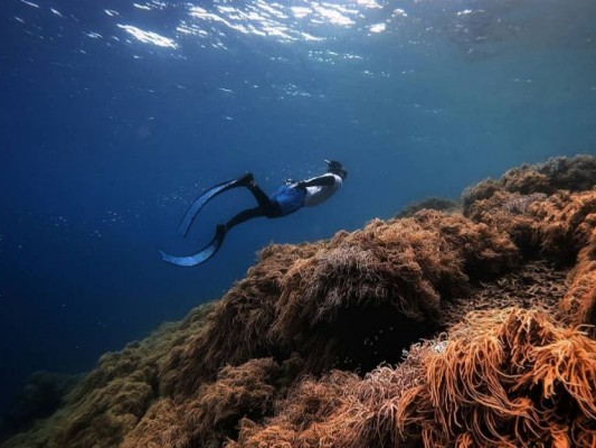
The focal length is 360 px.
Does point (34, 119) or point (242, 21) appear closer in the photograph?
point (242, 21)

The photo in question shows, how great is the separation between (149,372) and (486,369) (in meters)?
6.96

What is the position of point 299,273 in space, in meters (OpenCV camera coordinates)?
(0.02, 0.64, 4.58)

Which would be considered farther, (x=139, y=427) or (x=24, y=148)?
(x=24, y=148)

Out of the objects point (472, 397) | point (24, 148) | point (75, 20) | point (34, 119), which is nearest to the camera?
point (472, 397)

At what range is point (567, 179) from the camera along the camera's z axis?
25.5ft

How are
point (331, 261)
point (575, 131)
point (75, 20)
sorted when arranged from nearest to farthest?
point (331, 261)
point (75, 20)
point (575, 131)

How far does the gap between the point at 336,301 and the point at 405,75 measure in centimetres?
3748

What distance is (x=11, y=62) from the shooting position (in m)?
27.1

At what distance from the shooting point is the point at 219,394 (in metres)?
4.14

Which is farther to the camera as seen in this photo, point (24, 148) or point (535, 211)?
point (24, 148)

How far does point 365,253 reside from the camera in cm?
414

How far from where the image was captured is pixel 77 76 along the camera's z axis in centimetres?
3135

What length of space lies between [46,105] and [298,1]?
28.4m

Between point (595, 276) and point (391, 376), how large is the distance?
6.75 ft

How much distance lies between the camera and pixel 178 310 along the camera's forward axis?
158 ft

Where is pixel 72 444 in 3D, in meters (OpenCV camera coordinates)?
(-3.91, 3.81, 6.29)

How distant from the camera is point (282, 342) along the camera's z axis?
4.77 m

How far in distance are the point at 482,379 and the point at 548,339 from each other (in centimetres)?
47

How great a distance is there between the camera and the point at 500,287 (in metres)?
4.43

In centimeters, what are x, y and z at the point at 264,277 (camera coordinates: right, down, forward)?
(-52, 83, 560)

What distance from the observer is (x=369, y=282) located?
4013 millimetres

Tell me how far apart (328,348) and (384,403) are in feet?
6.48
